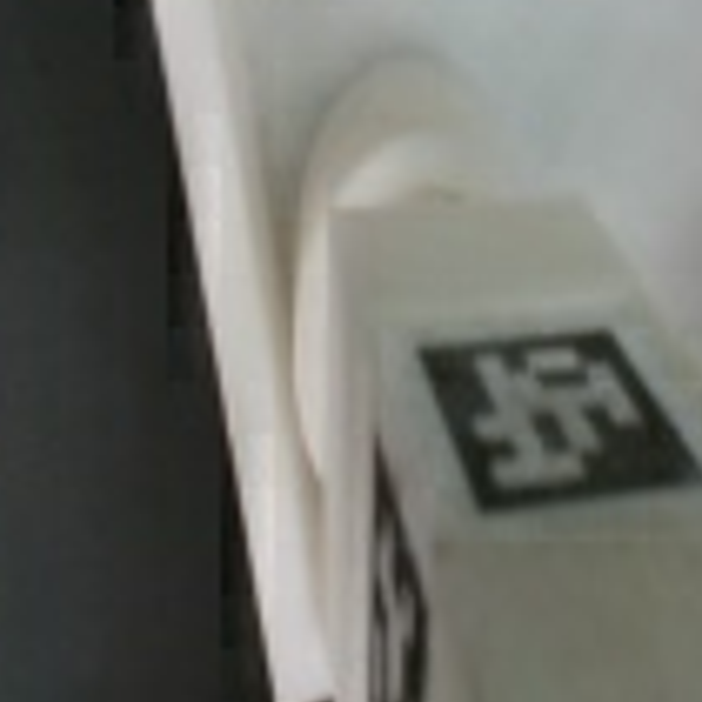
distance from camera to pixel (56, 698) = 7.1 inches
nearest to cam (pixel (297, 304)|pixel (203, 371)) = pixel (297, 304)
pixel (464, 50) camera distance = 6.1 inches
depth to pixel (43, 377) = 6.6 inches
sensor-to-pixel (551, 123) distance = 6.2 inches
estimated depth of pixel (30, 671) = 7.1 inches
